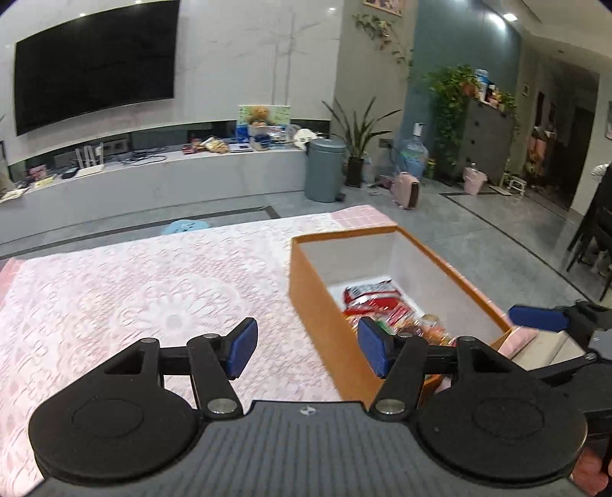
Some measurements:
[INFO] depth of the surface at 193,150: 1.6 metres
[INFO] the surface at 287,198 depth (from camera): 1.9 metres
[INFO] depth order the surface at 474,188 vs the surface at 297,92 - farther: the surface at 474,188
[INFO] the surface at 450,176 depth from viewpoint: 2.4 metres
